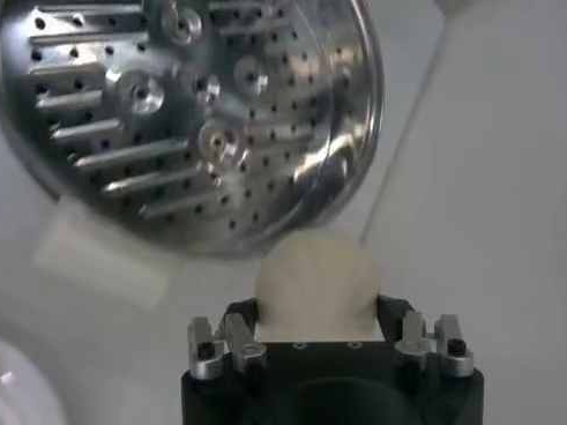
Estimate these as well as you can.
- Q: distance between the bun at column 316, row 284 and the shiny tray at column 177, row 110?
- I'd say 19.9 centimetres.
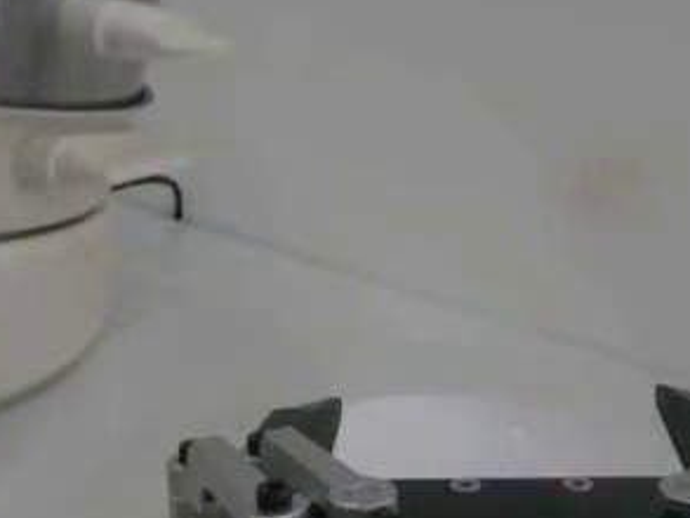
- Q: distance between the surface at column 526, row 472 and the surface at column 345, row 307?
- I'd say 23.6 centimetres.
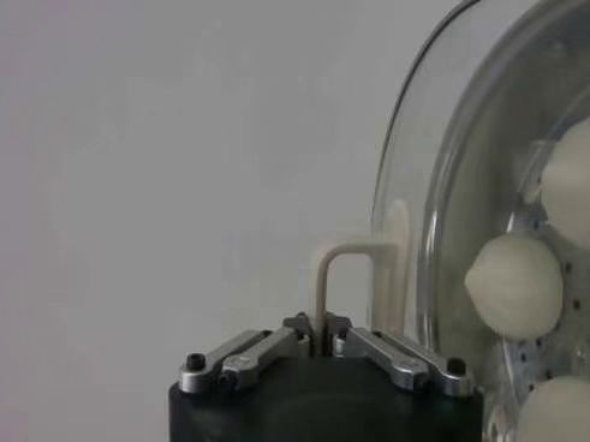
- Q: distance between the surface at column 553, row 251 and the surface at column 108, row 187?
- I'd say 48.3 centimetres.
